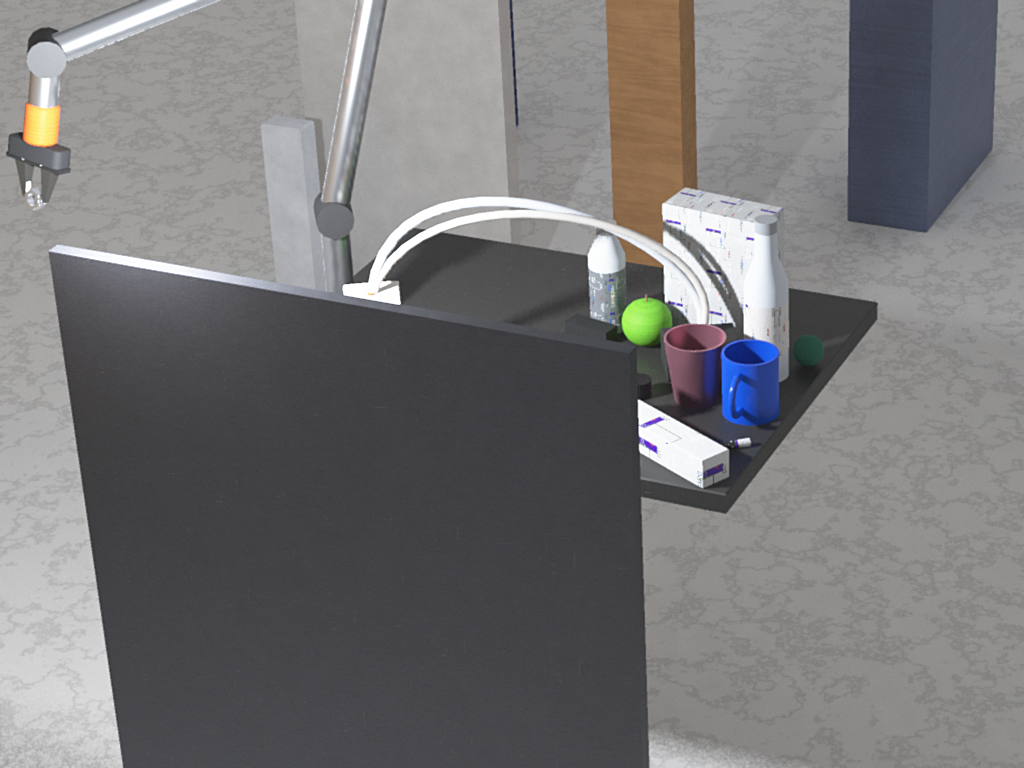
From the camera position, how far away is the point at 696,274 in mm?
3685

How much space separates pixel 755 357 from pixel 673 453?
0.22m

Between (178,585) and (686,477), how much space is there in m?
0.67

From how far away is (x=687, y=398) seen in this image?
11.670 feet

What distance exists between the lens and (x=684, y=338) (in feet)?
11.76

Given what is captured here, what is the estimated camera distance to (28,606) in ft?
15.33

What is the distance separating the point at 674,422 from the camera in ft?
11.31

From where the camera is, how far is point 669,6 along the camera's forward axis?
524.9 cm

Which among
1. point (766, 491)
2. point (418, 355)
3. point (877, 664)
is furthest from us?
point (766, 491)

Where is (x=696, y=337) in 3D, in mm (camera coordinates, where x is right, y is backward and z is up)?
(248, -3586, 62)

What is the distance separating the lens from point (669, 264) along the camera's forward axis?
3.62 metres

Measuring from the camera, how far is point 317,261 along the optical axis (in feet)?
18.24

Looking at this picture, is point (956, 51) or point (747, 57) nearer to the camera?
point (956, 51)

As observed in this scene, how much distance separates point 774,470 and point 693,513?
0.21 meters

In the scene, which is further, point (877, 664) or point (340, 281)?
point (877, 664)

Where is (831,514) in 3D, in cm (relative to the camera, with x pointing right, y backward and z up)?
(57.6, -481.2, -23.5)

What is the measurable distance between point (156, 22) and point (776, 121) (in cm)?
311.0

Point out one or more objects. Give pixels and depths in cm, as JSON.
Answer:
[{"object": "bottle", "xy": [607, 278], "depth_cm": 372.5}]
